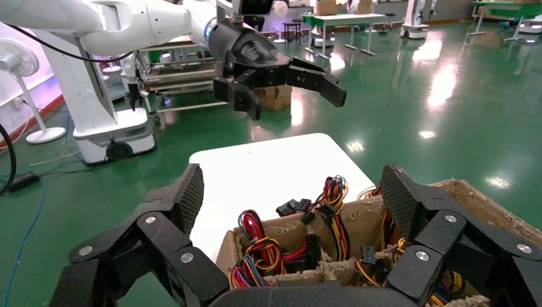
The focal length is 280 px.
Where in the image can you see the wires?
(271, 257)

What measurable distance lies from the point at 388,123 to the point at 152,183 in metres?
1.941

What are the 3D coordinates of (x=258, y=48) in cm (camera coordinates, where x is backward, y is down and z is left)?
(-36.6, -14.2, 1.9)

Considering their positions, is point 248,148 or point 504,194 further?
point 504,194

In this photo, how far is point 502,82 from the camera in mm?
3114

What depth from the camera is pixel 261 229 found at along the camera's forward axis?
36.6 centimetres

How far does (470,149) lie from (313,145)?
1575mm

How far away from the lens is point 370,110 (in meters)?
2.636

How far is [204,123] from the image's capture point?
8.203ft

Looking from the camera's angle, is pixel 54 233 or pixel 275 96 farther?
pixel 275 96

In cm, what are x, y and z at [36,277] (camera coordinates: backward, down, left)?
(-116.9, 51.1, 99.9)

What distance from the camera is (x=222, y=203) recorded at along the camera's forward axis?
83.8 centimetres

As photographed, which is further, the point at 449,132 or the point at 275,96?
the point at 275,96

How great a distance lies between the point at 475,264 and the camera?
92 millimetres

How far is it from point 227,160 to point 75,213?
41.41 inches

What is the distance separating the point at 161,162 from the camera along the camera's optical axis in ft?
6.304

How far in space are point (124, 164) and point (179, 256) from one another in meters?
2.050

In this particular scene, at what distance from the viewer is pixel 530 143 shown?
2.048 metres
